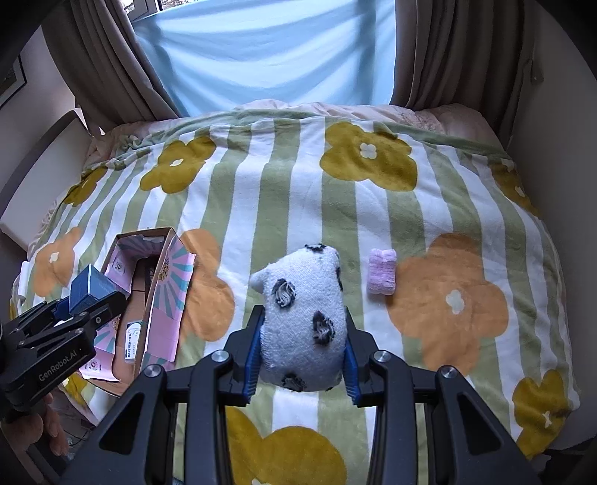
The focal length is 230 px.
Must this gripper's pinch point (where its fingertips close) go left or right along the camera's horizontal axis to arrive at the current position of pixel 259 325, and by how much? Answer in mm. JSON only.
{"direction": "left", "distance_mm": 18}

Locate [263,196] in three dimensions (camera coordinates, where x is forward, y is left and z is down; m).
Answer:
(0.496, 0.074, -0.128)

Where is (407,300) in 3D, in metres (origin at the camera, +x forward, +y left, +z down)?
(0.374, -0.200, 0.084)

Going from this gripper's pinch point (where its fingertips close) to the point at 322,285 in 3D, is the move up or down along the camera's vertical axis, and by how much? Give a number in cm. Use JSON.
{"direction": "up", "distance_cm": 2.3}

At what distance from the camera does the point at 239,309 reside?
398 millimetres

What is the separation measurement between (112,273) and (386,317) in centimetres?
55.3

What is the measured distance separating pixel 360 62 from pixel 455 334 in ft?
3.365

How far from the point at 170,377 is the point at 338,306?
0.074 meters

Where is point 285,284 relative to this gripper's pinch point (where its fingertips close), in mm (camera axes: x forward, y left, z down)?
(-29, 6, -23)

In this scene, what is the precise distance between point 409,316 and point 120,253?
23.89 inches

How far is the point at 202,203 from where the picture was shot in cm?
51.9

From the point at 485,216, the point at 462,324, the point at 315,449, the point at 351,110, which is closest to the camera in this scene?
the point at 315,449

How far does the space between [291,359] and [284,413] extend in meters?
0.284

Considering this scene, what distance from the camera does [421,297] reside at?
36.8cm

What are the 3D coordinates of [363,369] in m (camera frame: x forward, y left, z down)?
(0.069, -0.023, 0.040)

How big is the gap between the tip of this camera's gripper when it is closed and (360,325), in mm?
275

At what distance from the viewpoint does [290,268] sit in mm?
104

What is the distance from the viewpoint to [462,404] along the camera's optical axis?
4.6 centimetres

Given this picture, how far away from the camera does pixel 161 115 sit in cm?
78.1

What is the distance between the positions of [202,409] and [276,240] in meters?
0.417

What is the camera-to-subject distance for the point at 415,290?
37.8 centimetres

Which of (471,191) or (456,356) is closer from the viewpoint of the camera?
(456,356)

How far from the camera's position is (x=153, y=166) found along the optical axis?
0.629 m

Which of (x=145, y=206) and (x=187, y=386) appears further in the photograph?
(x=145, y=206)

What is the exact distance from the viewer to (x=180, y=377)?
0.213ft

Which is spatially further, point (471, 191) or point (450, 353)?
point (471, 191)

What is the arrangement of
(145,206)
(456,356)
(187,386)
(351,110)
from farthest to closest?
(351,110)
(145,206)
(456,356)
(187,386)
